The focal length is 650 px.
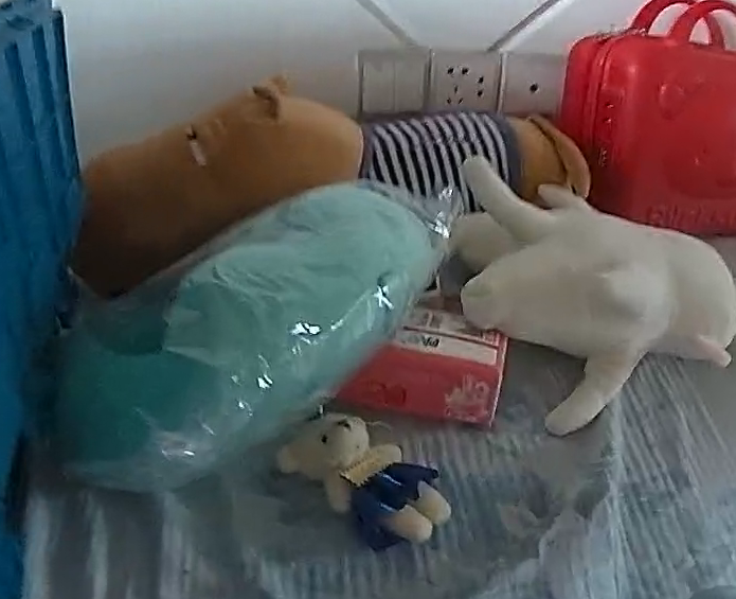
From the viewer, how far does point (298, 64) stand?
2.263 feet

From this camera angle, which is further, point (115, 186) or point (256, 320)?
point (115, 186)

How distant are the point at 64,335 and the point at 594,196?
0.54m

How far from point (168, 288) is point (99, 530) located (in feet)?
0.54

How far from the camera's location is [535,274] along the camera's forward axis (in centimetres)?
46.5

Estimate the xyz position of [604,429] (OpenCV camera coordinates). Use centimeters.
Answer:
(17.3, 9.3, 45.3)

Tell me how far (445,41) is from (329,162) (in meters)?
0.26

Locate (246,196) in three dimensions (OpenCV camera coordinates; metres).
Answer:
(-0.103, -0.089, 0.545)

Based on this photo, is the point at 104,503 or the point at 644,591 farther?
the point at 104,503

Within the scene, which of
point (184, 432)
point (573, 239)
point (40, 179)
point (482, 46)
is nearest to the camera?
point (184, 432)

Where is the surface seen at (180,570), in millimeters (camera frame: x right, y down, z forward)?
(-116, 155, 356)

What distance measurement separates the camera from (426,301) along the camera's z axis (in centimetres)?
50.3

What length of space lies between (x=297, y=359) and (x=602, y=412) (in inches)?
10.52

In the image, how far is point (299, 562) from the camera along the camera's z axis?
36.1 cm

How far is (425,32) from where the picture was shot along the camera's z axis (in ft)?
2.28

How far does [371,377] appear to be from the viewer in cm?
45.3

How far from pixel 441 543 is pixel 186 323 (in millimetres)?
199

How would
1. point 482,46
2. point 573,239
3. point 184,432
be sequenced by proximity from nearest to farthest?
point 184,432 < point 573,239 < point 482,46

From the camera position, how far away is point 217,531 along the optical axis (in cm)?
38.0

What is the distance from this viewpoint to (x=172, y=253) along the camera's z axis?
1.811 ft

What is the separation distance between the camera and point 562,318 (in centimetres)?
46.0

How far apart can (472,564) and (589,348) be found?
194 mm

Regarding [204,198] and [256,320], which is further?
[204,198]
